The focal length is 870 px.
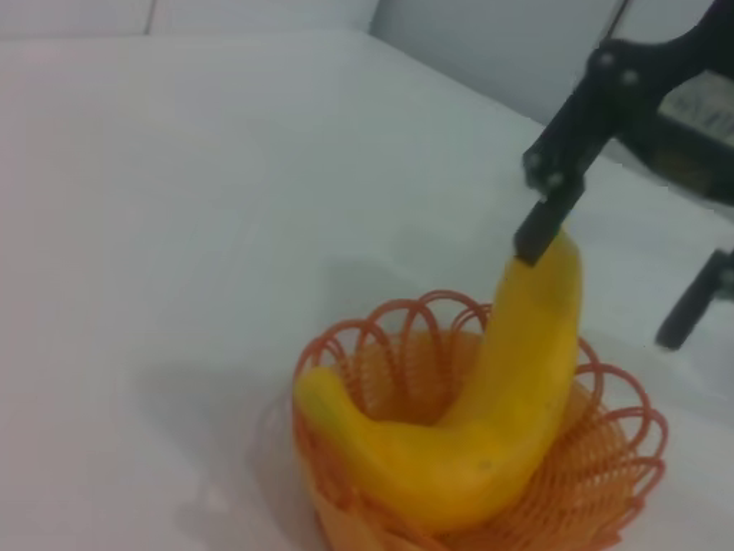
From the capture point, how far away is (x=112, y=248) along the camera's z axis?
0.403 m

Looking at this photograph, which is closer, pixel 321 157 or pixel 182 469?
pixel 182 469

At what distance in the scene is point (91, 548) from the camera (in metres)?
0.260

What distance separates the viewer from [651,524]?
1.211 feet

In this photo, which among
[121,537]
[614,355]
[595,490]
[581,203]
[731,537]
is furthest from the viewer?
[581,203]

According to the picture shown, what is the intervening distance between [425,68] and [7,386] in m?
0.687

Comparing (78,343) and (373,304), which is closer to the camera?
(78,343)

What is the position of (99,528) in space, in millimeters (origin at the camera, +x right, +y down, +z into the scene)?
(-81, 77, 267)

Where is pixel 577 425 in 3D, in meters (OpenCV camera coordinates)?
(0.084, 0.060, 0.348)

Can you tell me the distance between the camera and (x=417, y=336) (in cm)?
34.4

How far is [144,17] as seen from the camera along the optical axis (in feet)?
2.155

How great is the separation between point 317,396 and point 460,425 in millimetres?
62

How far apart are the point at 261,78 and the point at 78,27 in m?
0.143

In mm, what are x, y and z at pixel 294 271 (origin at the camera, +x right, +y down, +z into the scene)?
(-37, -2, 445)

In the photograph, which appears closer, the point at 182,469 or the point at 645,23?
the point at 182,469

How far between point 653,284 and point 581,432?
0.298m

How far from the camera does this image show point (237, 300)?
15.87 inches

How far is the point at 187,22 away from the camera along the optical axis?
2.311ft

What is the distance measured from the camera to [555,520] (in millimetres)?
307

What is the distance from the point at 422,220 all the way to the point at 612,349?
0.145 meters

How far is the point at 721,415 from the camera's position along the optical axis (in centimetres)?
48.0

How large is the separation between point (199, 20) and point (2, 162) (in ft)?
1.064

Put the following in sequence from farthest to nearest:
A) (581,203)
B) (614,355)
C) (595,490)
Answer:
(581,203)
(614,355)
(595,490)
